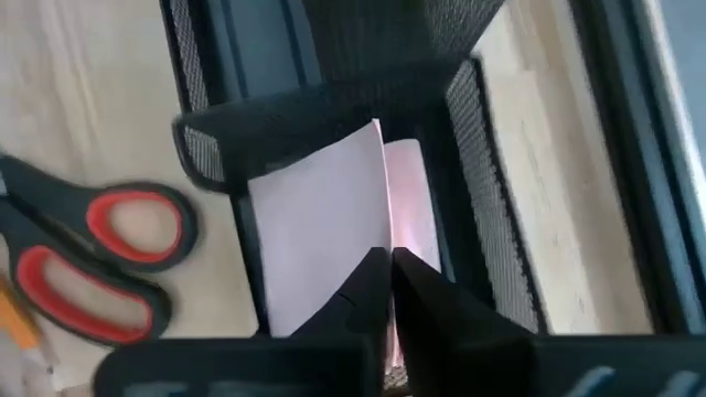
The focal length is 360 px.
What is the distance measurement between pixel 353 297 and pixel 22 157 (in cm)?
17.7

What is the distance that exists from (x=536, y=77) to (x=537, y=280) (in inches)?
3.74

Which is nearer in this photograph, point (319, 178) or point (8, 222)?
point (319, 178)

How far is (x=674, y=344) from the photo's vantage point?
0.115ft

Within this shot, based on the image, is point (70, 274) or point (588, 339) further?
point (70, 274)

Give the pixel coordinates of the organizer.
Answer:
(474,145)

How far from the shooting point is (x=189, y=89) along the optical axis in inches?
6.27

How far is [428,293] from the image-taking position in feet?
0.241

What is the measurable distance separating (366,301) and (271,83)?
12.3cm

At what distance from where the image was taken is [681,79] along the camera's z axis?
16.6cm

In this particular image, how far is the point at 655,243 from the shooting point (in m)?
0.157

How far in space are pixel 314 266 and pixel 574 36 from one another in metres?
0.161

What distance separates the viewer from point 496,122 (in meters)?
0.166

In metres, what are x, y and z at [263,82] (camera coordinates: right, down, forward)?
(-0.043, -0.053, 0.160)

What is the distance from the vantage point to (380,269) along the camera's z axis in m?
0.087

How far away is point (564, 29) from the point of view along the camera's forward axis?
6.67 inches

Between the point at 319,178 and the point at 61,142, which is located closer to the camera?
the point at 319,178

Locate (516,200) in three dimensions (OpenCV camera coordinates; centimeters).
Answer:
(7.2, 0.0, 16.5)
